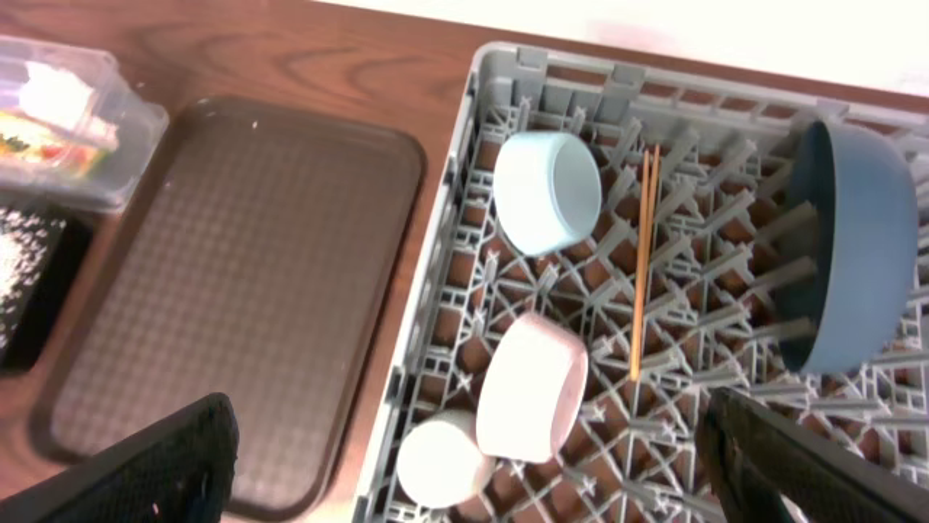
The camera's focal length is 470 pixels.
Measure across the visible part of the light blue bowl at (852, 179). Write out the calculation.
True size ≈ 16.9 cm
Opposite edges: (830, 373), (864, 128)
Size in pixels = √((864 - 830)² + (373 - 128)²) = 247 px
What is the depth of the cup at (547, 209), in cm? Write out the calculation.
True size ≈ 10.6 cm
Opposite edges: (547, 132), (547, 253)
Size in pixels = 253 - 132 = 121 px
Distance = focal length · true size / size in pixels = 470 · 10.6 / 121 = 41.2 cm
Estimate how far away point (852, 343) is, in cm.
30.1
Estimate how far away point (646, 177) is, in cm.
49.7
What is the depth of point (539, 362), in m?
0.343
